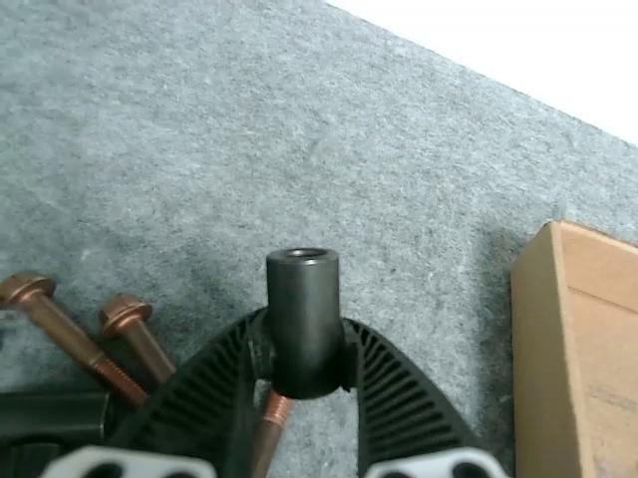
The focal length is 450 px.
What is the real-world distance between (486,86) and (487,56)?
2.6 centimetres

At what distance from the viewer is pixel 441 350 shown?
0.206 metres

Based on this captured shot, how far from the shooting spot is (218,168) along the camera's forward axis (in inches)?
9.44

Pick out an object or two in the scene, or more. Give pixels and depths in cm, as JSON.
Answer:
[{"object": "sleeve", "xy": [302, 319], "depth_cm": 11.2}]

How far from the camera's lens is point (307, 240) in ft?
0.739

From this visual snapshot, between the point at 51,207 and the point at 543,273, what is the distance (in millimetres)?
224

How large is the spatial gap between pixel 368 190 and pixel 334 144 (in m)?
0.040

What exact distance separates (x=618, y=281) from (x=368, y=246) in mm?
133

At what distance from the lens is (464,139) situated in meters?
0.319

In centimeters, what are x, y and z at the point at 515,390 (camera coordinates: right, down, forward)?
(8.1, 6.7, 19.8)

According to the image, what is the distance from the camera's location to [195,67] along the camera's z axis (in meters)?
0.292

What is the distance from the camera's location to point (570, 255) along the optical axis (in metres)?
0.230

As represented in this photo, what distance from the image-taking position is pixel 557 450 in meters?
0.156

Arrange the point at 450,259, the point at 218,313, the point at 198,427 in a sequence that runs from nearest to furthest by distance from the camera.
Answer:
the point at 198,427, the point at 218,313, the point at 450,259

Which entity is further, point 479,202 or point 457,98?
point 457,98

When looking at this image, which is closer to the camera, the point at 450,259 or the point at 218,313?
the point at 218,313

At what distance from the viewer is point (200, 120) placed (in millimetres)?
260

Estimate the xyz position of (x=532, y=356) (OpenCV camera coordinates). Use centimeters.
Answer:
(8.7, 5.0, 19.5)
